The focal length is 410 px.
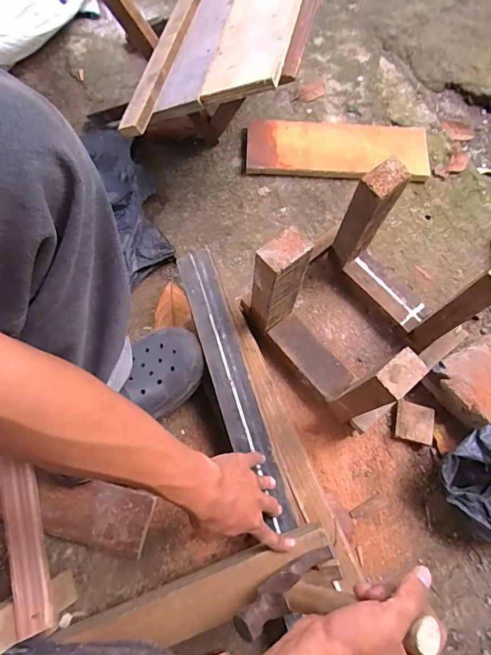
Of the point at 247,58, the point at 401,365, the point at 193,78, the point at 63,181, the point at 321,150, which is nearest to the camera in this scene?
the point at 63,181

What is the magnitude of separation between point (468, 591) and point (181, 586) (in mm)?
415

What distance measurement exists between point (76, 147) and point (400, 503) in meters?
0.632

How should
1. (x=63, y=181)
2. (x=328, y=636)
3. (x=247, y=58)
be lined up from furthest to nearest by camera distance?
(x=247, y=58) > (x=328, y=636) > (x=63, y=181)

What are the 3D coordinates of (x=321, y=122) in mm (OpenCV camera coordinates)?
(152, -406, 823)

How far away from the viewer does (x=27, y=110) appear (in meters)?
0.227

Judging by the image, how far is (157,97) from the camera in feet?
2.008

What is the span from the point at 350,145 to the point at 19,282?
729 millimetres

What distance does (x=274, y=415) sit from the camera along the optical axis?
24.27 inches

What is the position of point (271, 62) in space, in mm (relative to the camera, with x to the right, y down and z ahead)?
(33, -333, 520)

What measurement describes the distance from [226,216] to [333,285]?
0.236m

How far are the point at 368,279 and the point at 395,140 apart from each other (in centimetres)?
32.4

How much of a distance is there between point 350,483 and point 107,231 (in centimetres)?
52.2

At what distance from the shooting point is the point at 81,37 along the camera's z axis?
2.920ft

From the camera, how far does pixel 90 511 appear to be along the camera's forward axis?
60.2 cm

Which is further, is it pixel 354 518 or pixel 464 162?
pixel 464 162

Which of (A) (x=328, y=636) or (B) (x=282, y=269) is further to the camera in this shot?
(B) (x=282, y=269)

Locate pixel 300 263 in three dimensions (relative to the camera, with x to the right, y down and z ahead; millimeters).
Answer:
(67, -78, 499)

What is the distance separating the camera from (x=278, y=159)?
78.9 centimetres

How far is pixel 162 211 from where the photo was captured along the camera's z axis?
0.774 meters

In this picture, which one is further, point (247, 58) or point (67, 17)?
point (67, 17)

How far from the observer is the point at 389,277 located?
701 mm

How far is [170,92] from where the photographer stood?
61.4 cm
